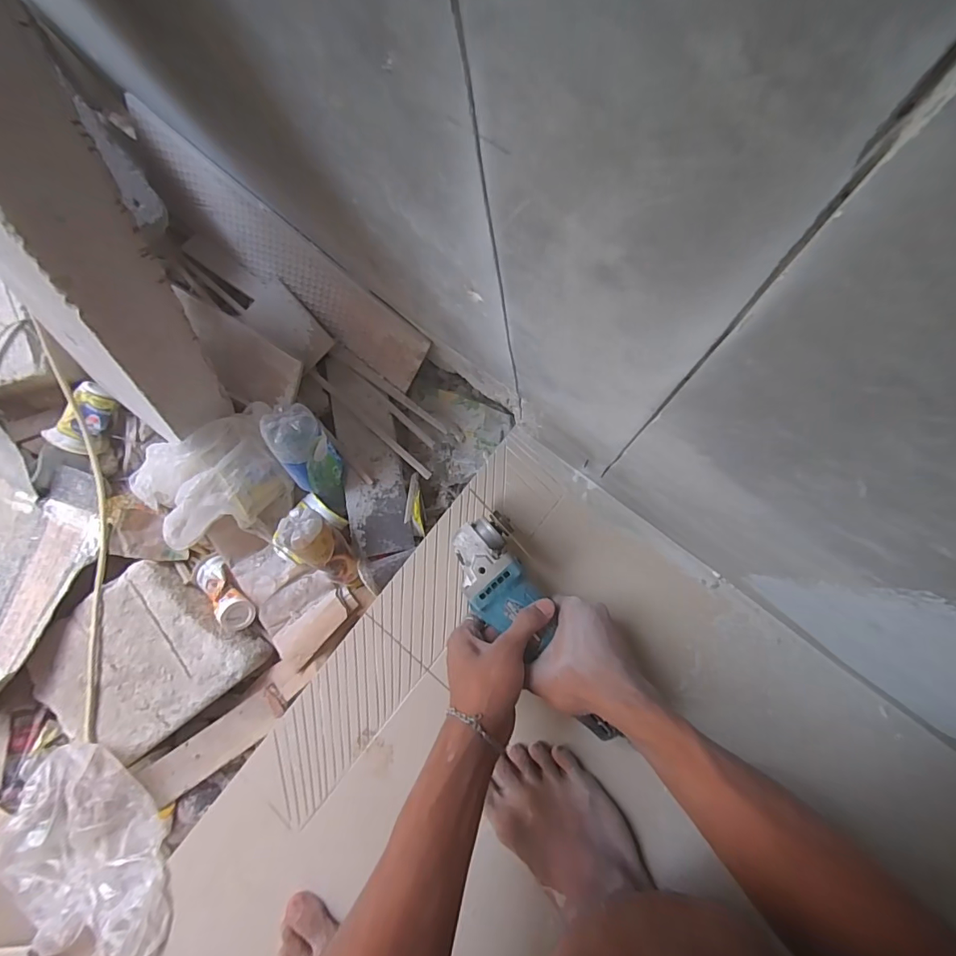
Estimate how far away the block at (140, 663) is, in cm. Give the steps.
Edge pixels: (58, 723), (209, 605)
Actual size ~ 24.8 cm
Size in the image = sqrt((209 - 58)**2 + (723 - 605)**2) = 192 px
Focal length ~ 460 px
Distance from the camera = focal length * actual size / size in the image = 460 * 24.8 / 192 = 59.4 cm
